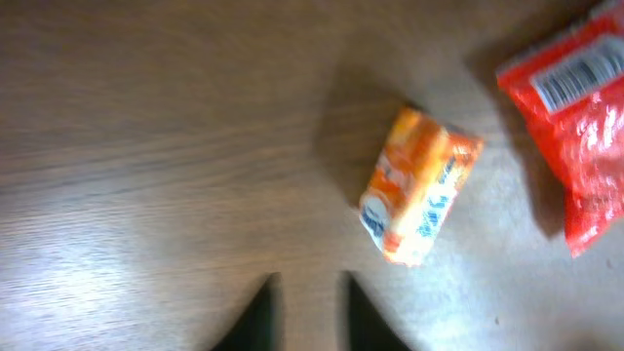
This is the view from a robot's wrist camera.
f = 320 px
> Between point (526, 55) and point (189, 253), which is at greater depth?
Point (189, 253).
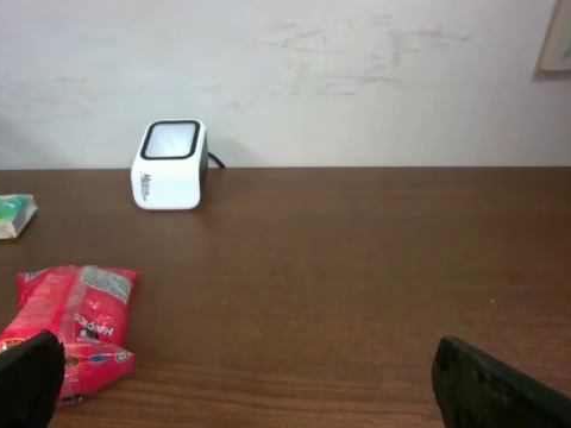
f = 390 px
> Between point (317, 327) and point (346, 274), which is at greater depth?
Point (346, 274).
